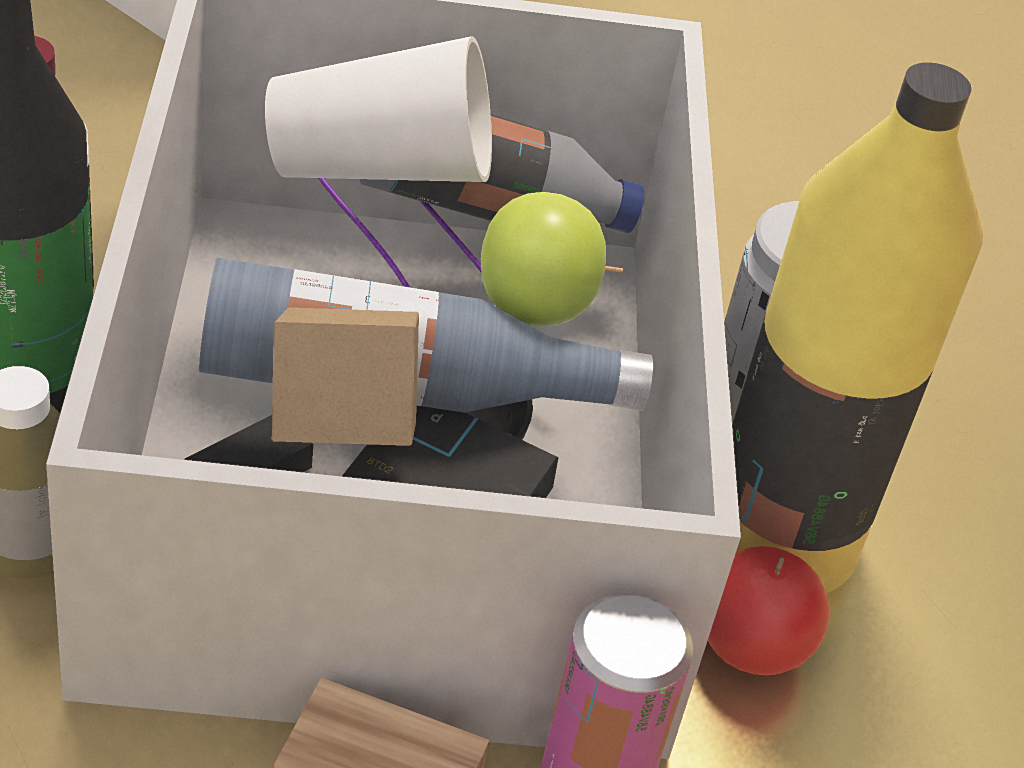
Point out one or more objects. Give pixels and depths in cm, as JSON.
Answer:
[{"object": "cup", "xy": [385, 117], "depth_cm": 98.4}, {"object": "bottle", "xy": [856, 328], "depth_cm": 88.6}]

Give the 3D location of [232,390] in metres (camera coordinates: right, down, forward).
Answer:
(-0.160, 0.004, 1.077)

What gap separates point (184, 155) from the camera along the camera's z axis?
1.079 metres

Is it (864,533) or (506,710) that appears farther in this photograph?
(864,533)

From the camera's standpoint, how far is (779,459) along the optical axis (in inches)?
37.75

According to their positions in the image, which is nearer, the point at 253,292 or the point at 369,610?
the point at 369,610

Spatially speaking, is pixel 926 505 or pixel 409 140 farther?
pixel 926 505

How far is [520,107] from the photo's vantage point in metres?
1.139

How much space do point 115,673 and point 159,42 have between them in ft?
1.838

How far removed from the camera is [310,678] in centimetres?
90.0

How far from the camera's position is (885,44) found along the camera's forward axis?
1.427 meters

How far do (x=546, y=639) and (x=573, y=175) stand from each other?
0.317 metres

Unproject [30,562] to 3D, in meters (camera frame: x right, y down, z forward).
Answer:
(-0.245, 0.091, 0.959)

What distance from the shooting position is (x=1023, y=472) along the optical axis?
1.115 metres

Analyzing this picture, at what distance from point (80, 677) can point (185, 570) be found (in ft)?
0.334

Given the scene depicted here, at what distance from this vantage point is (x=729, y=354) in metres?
1.046

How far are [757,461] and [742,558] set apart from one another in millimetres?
51

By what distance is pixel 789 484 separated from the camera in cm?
96.5
